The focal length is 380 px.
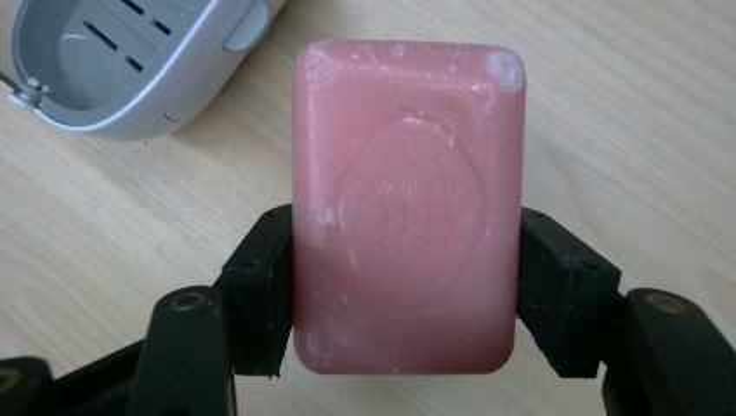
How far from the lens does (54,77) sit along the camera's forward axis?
139 mm

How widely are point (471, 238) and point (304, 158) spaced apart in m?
0.04

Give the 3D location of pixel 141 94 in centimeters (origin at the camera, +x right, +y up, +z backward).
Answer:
(-6.6, 3.3, -10.9)

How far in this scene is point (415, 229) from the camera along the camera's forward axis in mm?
80

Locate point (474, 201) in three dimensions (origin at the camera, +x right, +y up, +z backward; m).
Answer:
(0.023, 0.001, -0.080)

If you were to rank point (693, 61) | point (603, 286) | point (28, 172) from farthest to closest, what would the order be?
point (28, 172), point (693, 61), point (603, 286)

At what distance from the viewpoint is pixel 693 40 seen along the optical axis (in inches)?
6.12

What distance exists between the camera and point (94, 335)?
0.17 m

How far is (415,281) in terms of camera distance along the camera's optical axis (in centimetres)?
8.2

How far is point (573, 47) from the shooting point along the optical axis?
0.522ft

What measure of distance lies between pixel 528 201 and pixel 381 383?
0.10m

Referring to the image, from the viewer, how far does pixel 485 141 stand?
0.08 meters

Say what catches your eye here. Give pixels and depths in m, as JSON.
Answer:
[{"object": "pink soap bar", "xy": [408, 208], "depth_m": 0.080}, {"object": "grey soap dish", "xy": [120, 59], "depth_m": 0.135}]

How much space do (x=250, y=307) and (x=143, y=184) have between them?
0.13 m

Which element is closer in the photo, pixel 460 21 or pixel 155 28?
pixel 155 28

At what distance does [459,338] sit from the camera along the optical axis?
84 millimetres

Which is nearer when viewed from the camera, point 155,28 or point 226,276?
point 226,276

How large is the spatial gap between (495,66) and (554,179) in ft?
0.33
